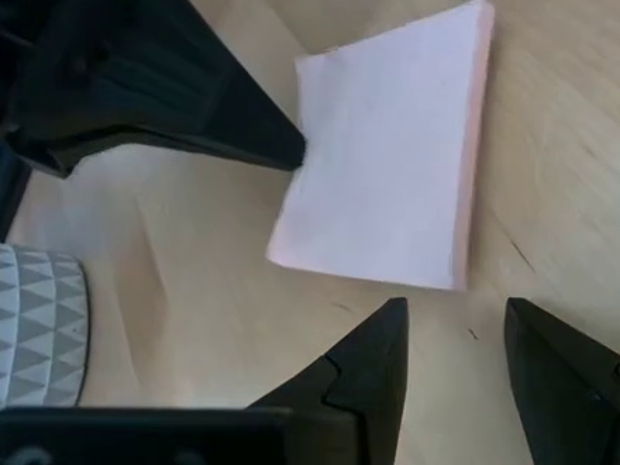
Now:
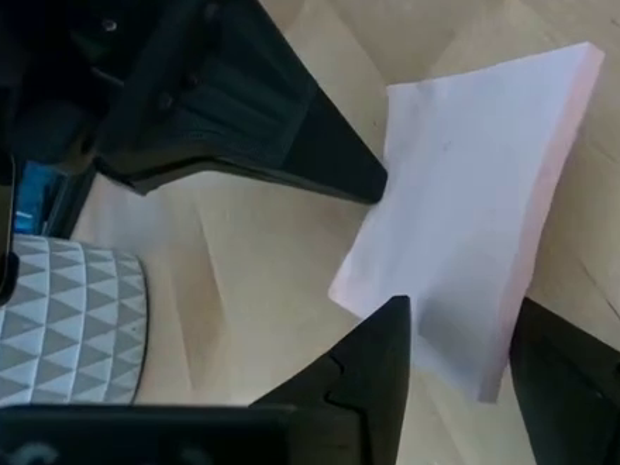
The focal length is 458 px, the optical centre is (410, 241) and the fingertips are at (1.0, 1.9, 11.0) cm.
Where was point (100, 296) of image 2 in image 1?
[35, 297]
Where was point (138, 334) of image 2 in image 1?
[80, 335]
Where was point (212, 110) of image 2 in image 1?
[128, 80]
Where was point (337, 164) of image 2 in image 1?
[255, 130]
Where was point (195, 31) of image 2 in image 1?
out of view
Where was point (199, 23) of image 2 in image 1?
out of view
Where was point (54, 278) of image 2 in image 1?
out of view
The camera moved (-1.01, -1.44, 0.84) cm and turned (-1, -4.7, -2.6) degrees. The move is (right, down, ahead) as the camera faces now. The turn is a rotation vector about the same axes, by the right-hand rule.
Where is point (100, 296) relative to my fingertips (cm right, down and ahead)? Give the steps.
Same point in image 1: (35, 297)
Lens distortion: small
Without the rotation = (35, 297) rotated by (1, 4.7, 2.6) degrees = (93, 271)
Disparity in y = 271 − 296 = -25 px
Pixels from centre = 271 − 241 = 30 px
Depth = (focal length × move down − pixels from centre × move ahead) ÷ disparity = (458 × (-1.44) − 30 × 0.84) ÷ (-25) = (-659.52 − 25.2) ÷ (-25) = -684.72 ÷ (-25) = 27.4 cm
Right of the camera ≈ -18.7 cm
Down from the camera ≈ 3.3 cm
From the fingertips = (right, down, depth) − fingertips = (-18.7, 3.3, 27.4) − (1.0, 1.9, 11.0) = (-19.7, 1.4, 16.4) cm
Would the fingertips close on that exact spot? no
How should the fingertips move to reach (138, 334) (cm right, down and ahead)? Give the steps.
Same point in image 1: (80, 335)
Lens distortion: small
Without the rotation = (80, 335) rotated by (1, 4.7, 2.6) degrees = (131, 309)
Disparity in y = 309 − 334 = -25 px
Pixels from centre = 309 − 241 = 68 px
Depth = (focal length × move down − pixels from centre × move ahead) ÷ disparity = (458 × (-1.44) − 68 × 0.84) ÷ (-25) = (-659.52 − 57.12) ÷ (-25) = -716.64 ÷ (-25) = 28.7 cm
Right of the camera ≈ -17.2 cm
Down from the camera ≈ 5.9 cm
From the fingertips = (right, down, depth) − fingertips = (-17.2, 5.9, 28.7) − (1.0, 1.9, 11.0) = (-18.2, 4.0, 17.7) cm
Would the fingertips close on that exact spot? no
